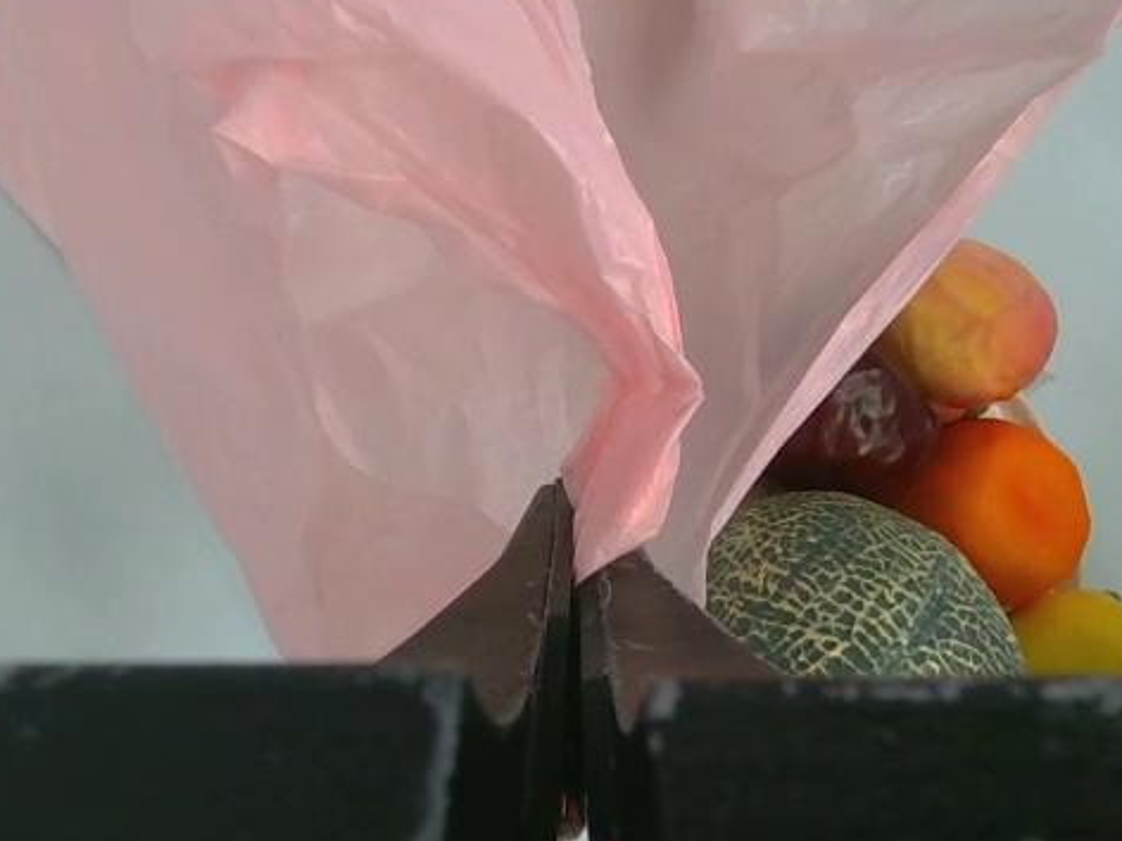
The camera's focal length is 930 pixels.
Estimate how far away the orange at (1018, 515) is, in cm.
35.5
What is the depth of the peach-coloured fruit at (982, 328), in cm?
35.7
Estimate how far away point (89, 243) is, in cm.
31.7
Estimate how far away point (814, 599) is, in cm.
26.4
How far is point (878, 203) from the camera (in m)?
0.32
